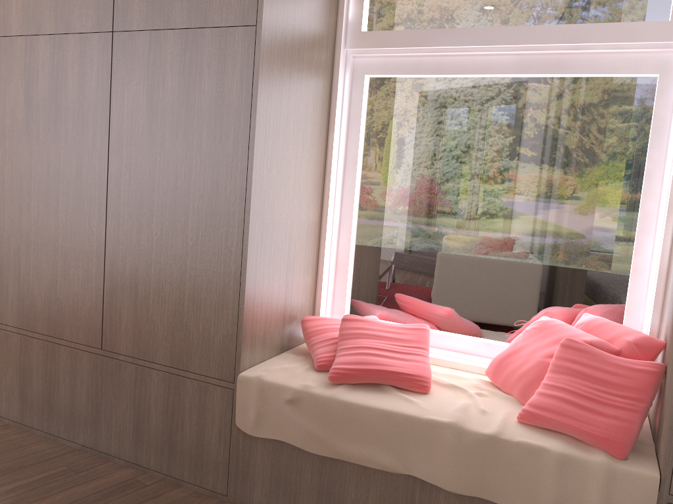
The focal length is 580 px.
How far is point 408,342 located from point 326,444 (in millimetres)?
518

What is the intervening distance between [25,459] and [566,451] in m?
2.15

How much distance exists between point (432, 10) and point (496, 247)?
3.39 ft

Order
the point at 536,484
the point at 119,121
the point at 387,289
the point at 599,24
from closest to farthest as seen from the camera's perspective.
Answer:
the point at 536,484 → the point at 599,24 → the point at 119,121 → the point at 387,289

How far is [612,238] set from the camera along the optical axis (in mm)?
2289

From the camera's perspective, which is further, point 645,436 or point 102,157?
point 102,157

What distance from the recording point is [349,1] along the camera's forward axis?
2.59 m

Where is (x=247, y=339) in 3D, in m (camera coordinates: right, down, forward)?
(-0.34, 0.33, 2.22)

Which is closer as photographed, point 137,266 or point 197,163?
point 197,163

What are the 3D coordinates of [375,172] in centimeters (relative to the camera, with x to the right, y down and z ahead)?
(18, -36, 268)

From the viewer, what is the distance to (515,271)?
8.04ft

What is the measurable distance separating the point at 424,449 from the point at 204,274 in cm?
103

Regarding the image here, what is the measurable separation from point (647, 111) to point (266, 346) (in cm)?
173

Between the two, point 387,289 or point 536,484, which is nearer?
point 536,484

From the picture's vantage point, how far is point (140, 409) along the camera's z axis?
95.4 inches

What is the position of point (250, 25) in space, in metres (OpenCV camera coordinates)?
(-0.31, -0.81, 2.08)

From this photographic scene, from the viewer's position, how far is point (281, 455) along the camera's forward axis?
7.06ft

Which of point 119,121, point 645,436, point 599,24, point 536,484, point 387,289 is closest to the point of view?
point 536,484

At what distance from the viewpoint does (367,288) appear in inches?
108

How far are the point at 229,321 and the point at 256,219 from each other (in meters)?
0.40

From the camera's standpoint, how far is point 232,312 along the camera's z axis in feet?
7.20

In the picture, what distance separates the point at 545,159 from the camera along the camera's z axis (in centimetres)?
237

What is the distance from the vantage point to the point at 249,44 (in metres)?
2.08
